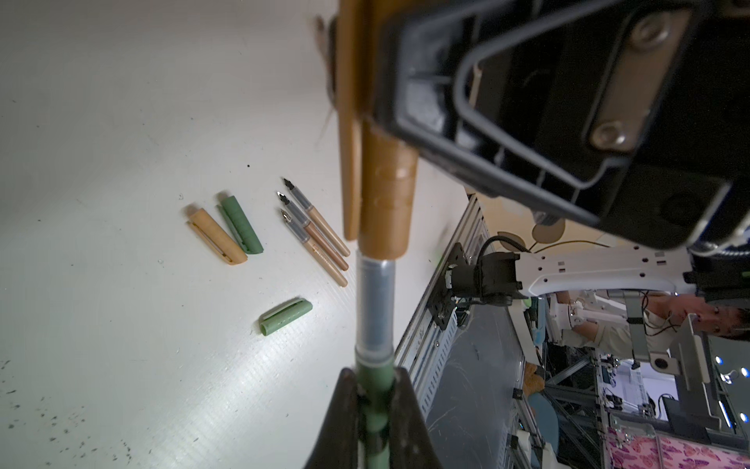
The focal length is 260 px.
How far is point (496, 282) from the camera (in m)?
0.46
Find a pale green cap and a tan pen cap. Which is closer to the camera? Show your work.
Pale green cap: at (286, 317), depth ≈ 27.3 cm
Tan pen cap: at (388, 194), depth ≈ 5.6 cm
Comparison: 5.6 < 27.3
Answer: tan pen cap
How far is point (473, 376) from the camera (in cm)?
59.7
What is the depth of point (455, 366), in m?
0.54
